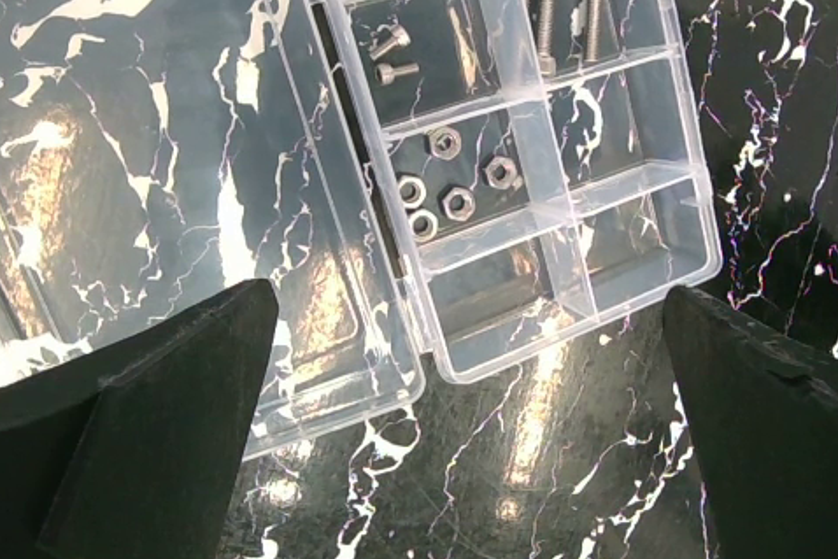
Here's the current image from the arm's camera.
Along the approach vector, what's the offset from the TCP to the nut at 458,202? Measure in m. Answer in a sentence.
Ignoring sideways offset, the nut at 458,202 is ahead of the fingertips along the tool axis by 0.110 m.

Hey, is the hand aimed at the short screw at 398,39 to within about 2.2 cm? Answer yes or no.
No

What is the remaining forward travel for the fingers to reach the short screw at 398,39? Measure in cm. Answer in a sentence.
The approach depth from the fingertips to the short screw at 398,39 is about 14.6 cm.

